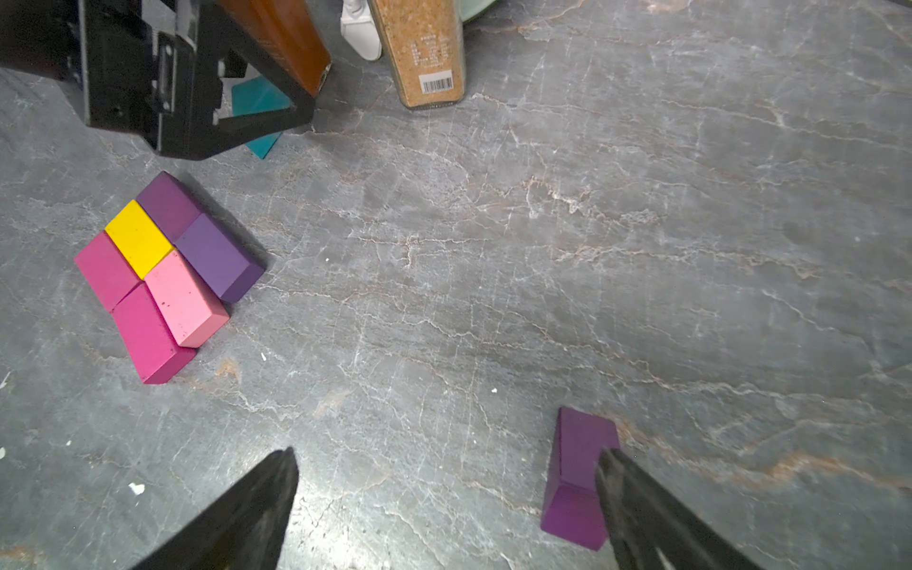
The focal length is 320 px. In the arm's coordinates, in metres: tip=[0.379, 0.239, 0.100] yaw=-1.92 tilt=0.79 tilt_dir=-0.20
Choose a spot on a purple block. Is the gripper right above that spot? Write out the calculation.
Purple block: pixel (576, 469)
Where the gripper would land: (471, 433)
Gap right in the image ≈ 0.050 m
Gap up in the image ≈ -0.011 m
Image right, in the arm's axes = (cos(yaw), sin(yaw)) = (cos(-1.92), sin(-1.92)) = (-0.342, -0.940)
Image up, in the arm's axes = (-sin(yaw), cos(yaw)) = (0.940, -0.342)
Move = gap right × image right + gap up × image up = 0.050 × (-0.342, -0.940) + (-0.011) × (0.940, -0.342) = (-0.027, -0.043) m
Target = tip + move = (0.379, 0.239) + (-0.027, -0.043) = (0.352, 0.196) m
Distance to move = √((-0.027)² + (-0.043)²) = 0.051 m
Lined up (within 0.02 m)? 0.051 ≥ 0.02, so no
